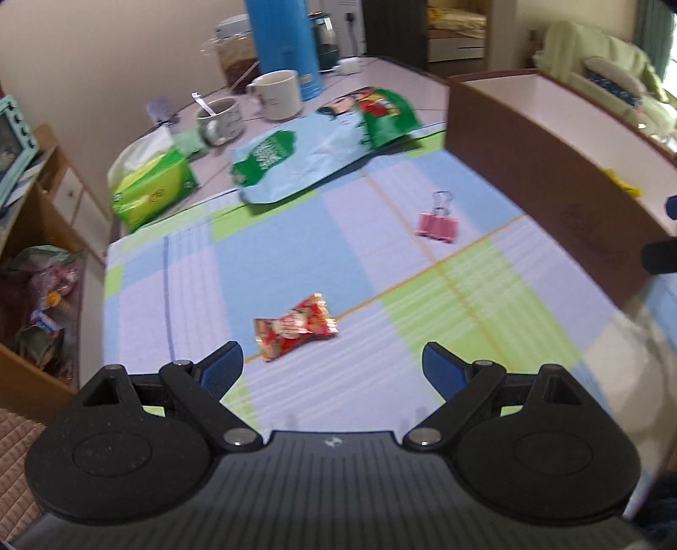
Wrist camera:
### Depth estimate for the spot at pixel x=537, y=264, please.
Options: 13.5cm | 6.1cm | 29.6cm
29.6cm

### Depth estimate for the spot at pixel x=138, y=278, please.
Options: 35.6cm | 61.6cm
35.6cm

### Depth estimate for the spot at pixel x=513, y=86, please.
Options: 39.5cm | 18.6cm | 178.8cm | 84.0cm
39.5cm

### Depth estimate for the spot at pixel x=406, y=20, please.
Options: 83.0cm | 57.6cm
83.0cm

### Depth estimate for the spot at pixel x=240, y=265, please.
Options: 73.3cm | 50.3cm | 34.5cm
34.5cm

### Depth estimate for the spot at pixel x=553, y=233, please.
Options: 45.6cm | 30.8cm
30.8cm

